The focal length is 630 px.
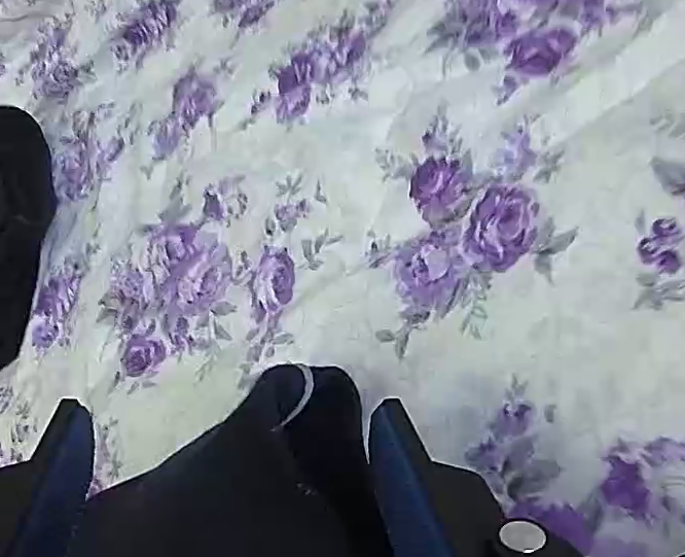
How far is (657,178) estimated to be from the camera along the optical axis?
12.3cm

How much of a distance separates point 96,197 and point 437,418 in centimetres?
21.4

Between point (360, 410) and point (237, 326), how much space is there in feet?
0.186

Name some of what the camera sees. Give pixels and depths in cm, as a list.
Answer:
- pants (259, 478): 13.9 cm

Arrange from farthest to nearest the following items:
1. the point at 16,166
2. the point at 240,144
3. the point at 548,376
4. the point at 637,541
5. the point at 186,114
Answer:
1. the point at 16,166
2. the point at 186,114
3. the point at 240,144
4. the point at 548,376
5. the point at 637,541

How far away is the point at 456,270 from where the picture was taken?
149 mm

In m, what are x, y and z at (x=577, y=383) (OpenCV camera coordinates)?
(0.048, 0.021, 0.120)

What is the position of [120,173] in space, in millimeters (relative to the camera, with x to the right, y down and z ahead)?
(-102, -49, 276)

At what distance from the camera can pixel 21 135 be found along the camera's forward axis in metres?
0.326

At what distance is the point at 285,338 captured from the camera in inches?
6.84

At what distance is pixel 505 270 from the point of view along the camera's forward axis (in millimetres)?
141

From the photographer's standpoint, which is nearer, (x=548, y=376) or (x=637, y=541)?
(x=637, y=541)

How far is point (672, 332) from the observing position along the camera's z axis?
11.1cm

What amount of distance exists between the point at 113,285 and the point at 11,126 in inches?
6.39

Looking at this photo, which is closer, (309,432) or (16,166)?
(309,432)

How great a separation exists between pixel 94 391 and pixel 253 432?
0.106m

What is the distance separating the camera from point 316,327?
169 mm

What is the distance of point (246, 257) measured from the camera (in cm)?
19.8
